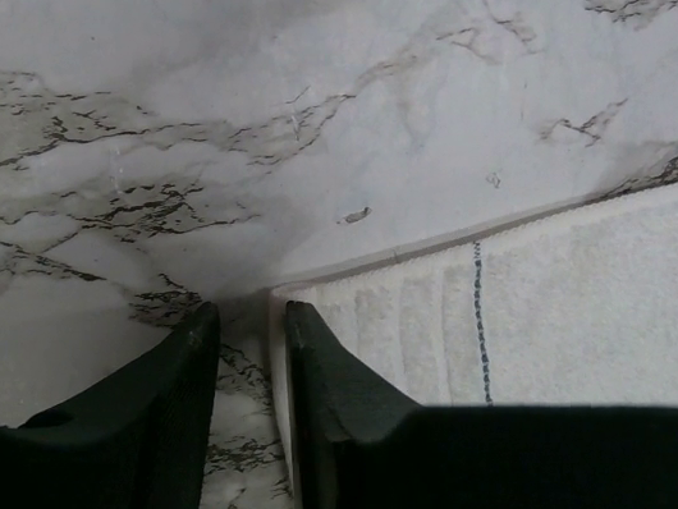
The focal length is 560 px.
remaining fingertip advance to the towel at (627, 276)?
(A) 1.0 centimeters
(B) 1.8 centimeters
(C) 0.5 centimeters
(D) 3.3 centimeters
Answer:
D
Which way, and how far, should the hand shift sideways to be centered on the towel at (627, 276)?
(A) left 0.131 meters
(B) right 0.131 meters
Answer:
B
